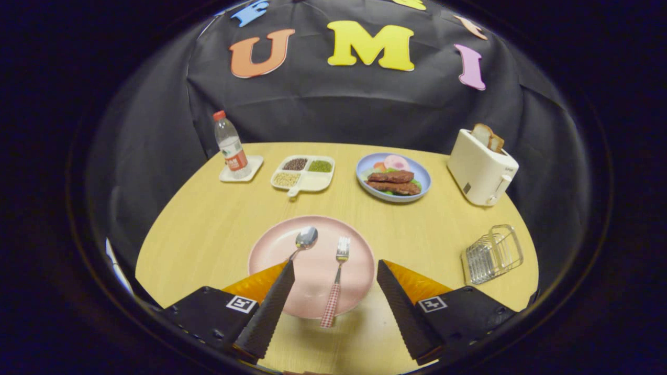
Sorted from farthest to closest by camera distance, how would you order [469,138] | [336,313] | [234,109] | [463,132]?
[234,109], [463,132], [469,138], [336,313]

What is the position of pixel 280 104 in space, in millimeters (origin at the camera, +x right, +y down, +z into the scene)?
(-224, -402, 606)

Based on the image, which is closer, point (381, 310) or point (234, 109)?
point (381, 310)

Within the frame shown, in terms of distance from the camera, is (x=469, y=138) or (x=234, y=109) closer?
(x=469, y=138)

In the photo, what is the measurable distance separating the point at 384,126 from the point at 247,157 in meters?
0.556

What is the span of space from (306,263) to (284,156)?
0.411 metres

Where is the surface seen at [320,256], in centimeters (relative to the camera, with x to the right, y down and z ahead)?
(-2.2, 13.4, 26.5)

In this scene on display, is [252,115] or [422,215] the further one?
[252,115]

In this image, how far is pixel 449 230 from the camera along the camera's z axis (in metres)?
0.299

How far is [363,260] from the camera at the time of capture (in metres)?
0.250

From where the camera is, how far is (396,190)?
1.198 feet

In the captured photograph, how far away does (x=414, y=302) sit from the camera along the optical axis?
67mm

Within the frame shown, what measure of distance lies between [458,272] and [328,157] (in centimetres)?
48.1

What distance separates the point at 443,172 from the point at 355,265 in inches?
17.65

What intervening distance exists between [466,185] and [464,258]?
0.817 feet

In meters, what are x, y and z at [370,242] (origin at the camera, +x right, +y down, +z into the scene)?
(0.069, 0.117, 0.291)

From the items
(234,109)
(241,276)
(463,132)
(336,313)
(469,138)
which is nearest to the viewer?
(336,313)

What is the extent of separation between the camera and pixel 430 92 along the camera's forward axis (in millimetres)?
501

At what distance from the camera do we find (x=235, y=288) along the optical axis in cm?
7.7

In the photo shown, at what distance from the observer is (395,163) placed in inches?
18.43

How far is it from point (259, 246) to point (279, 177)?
22.2 cm

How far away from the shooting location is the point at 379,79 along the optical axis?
506mm

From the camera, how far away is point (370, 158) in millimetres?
484
